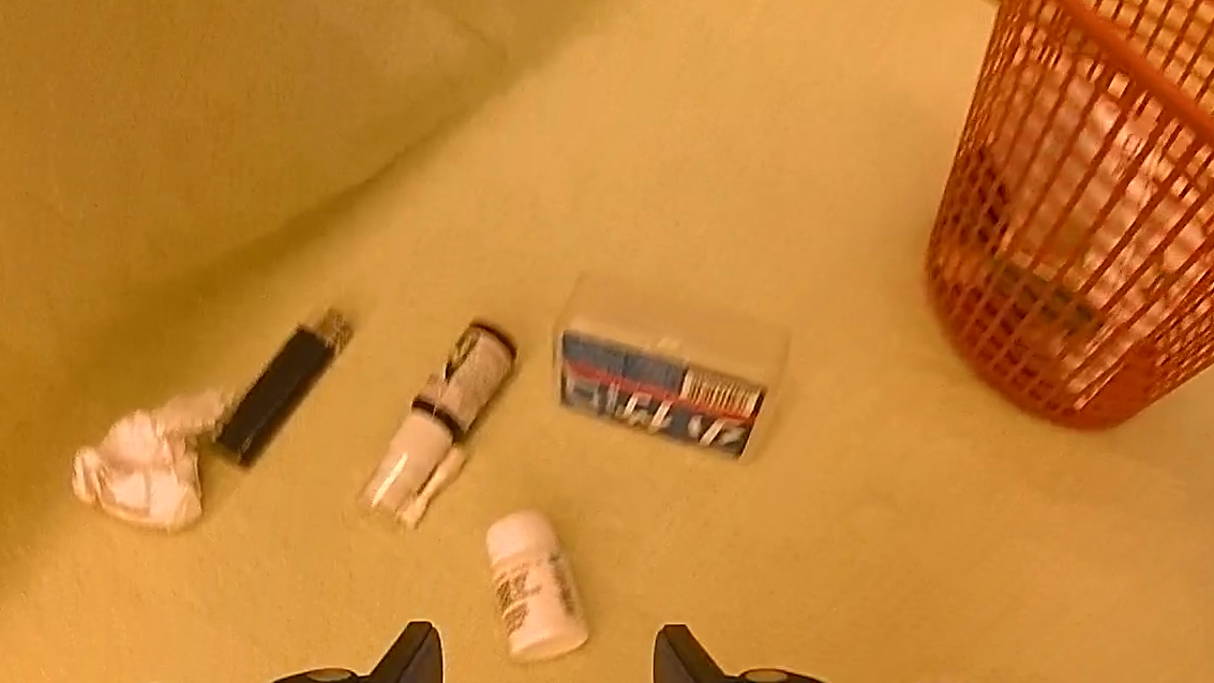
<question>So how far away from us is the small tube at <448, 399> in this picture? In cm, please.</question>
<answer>30.5cm</answer>
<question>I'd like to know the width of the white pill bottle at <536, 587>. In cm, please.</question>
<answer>2.7cm</answer>
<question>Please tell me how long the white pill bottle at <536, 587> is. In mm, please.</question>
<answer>51mm</answer>
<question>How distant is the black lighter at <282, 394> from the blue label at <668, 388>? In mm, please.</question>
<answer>162mm</answer>
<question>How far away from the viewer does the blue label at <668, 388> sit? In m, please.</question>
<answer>0.283m</answer>
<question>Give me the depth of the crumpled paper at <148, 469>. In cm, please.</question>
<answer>29.2cm</answer>
